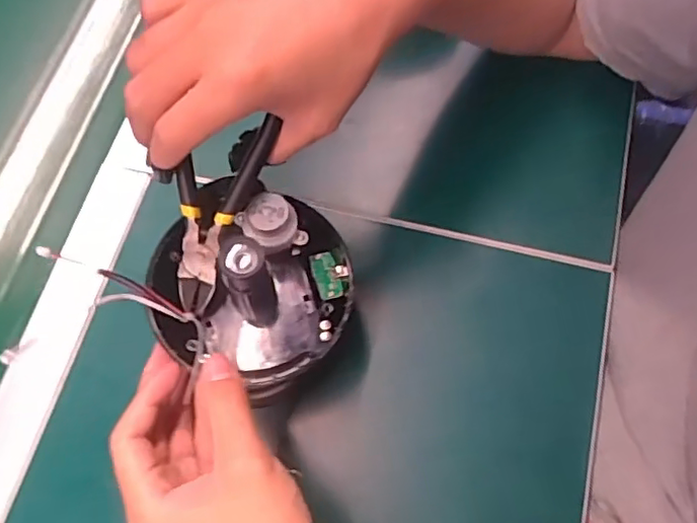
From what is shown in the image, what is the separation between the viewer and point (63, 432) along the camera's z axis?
0.412 metres

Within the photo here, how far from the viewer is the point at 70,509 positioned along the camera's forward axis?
0.406 m

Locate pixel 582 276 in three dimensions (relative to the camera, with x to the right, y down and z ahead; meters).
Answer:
(0.159, 0.010, 0.411)

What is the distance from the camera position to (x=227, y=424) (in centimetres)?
29.6

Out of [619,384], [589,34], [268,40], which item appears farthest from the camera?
[619,384]

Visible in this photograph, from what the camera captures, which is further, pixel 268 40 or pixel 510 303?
pixel 510 303

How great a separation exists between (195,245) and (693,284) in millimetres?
360

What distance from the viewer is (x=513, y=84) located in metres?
0.466

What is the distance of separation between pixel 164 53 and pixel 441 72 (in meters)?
0.310

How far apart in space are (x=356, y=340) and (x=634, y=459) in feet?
0.718

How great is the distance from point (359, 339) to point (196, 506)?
179mm

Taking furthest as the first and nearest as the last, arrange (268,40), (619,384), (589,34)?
(619,384) → (589,34) → (268,40)

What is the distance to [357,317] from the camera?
433mm

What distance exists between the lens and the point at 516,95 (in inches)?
18.33

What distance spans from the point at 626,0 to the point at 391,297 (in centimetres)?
23.8

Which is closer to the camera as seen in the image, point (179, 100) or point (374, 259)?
point (179, 100)

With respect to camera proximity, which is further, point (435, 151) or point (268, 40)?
point (435, 151)

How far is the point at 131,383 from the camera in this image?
43.7 cm

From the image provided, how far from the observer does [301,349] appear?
1.126ft

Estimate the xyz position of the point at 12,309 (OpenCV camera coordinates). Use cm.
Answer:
(-46.2, 6.6, 83.0)

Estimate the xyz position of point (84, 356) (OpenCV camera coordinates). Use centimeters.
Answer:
(-18.4, 6.6, 42.0)

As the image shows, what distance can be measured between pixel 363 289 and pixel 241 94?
20.0cm

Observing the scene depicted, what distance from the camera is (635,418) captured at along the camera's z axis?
0.447 m
